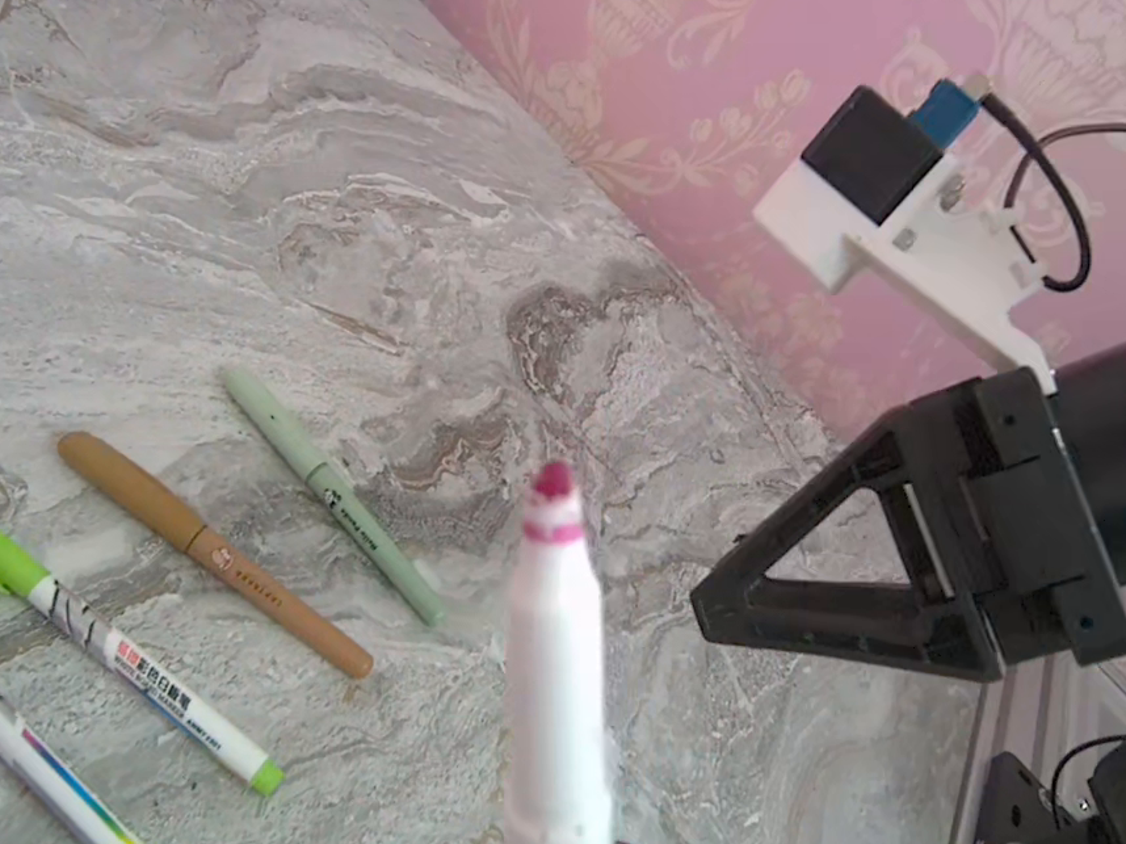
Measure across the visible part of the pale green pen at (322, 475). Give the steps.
Real span: about 13.7 cm
Edge pixels: (232, 368), (442, 618)
Span in pixels = sqrt((442 - 232)^2 + (618 - 368)^2) = 326 px
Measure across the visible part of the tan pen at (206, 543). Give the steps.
Real span: about 13.9 cm
Edge pixels: (63, 435), (371, 669)
Span in pixels = sqrt((371 - 63)^2 + (669 - 435)^2) = 387 px
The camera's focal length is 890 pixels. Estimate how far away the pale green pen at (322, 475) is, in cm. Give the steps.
Depth = focal length * real span / span in pixels = 890 * 13.7 / 326 = 37.4 cm
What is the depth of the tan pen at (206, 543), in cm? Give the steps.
Depth = focal length * real span / span in pixels = 890 * 13.9 / 387 = 32.0 cm
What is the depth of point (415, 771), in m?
0.333
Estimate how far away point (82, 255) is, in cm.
39.3
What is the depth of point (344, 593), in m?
0.362
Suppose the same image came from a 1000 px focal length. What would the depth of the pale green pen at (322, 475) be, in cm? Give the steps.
Depth = focal length * real span / span in pixels = 1000 * 13.7 / 326 = 42.0 cm
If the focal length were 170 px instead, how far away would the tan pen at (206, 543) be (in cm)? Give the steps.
Depth = focal length * real span / span in pixels = 170 * 13.9 / 387 = 6.1 cm
